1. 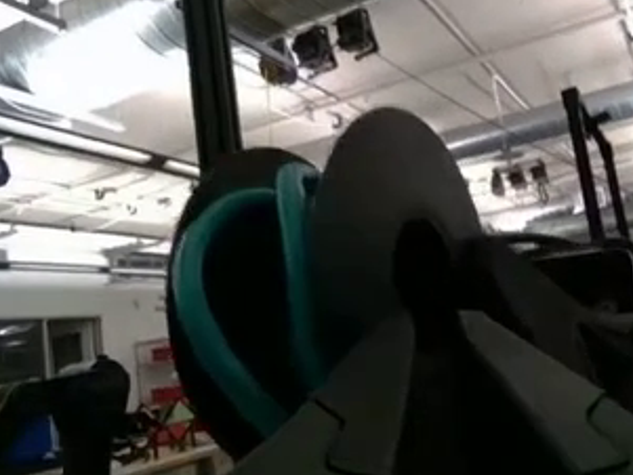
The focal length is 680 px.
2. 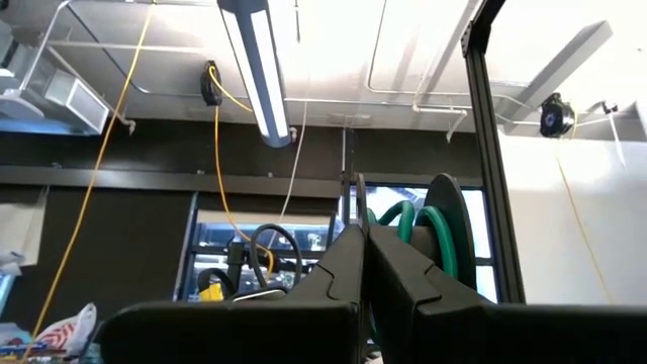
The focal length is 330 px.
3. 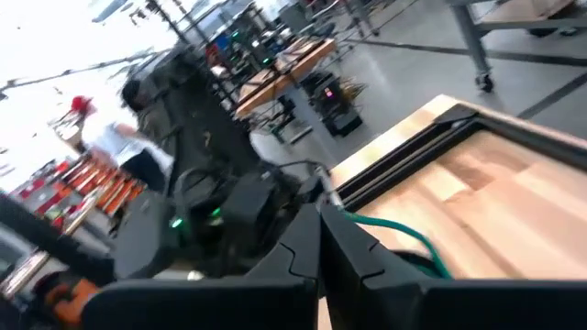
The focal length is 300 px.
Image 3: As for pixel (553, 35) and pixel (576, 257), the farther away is pixel (553, 35).
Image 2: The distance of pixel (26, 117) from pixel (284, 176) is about 7.2 ft.
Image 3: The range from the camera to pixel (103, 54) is 14.0 ft.
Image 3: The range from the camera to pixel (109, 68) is 14.3 ft.
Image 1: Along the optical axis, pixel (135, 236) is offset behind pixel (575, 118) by 12.4 ft.
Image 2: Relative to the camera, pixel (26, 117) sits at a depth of 8.4 ft.
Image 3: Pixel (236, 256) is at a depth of 0.9 ft.
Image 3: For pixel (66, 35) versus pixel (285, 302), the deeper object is pixel (66, 35).
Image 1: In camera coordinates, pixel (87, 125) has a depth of 12.5 ft.
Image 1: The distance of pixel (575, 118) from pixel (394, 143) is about 6.9 ft.
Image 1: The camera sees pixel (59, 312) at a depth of 18.8 ft.
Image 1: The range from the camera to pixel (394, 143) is 0.4 ft.
